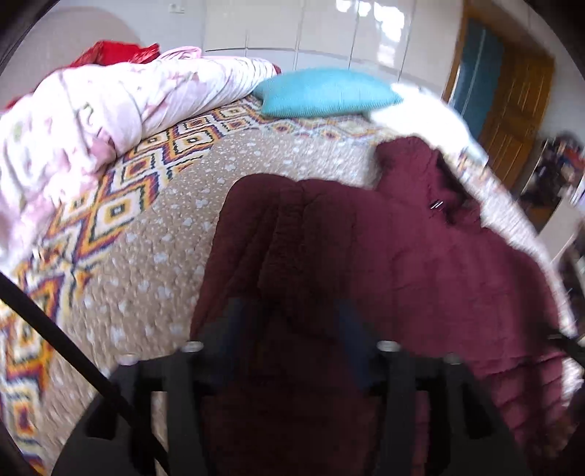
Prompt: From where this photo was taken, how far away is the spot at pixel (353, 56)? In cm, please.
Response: 126.1 centimeters

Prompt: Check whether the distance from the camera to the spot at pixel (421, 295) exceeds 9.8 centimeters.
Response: yes

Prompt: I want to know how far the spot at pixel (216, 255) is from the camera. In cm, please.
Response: 17.2 centimeters

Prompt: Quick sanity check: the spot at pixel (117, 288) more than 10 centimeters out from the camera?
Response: yes

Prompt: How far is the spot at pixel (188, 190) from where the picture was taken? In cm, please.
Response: 28.9 centimeters

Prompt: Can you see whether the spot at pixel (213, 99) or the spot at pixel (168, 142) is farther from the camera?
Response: the spot at pixel (213, 99)

